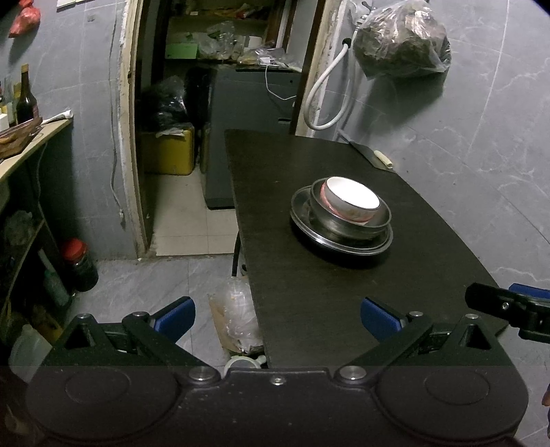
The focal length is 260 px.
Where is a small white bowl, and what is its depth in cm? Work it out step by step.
Pixel: (348, 197)
Opposite edges: (324, 185), (375, 213)
Apparent span = √((375 - 324)² + (213 - 185)²) = 58 px
True span ≈ 8.2 cm
Distance = focal length · true span / apparent span = 260 · 8.2 / 58 = 36.8 cm
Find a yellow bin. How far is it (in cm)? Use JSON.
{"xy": [167, 154], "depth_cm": 170.2}
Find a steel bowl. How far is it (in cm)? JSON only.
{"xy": [360, 231], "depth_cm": 33.8}
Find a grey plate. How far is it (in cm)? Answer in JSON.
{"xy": [300, 215], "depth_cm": 36.4}
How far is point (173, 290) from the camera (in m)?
1.113
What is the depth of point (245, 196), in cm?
43.0
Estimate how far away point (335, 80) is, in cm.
86.4
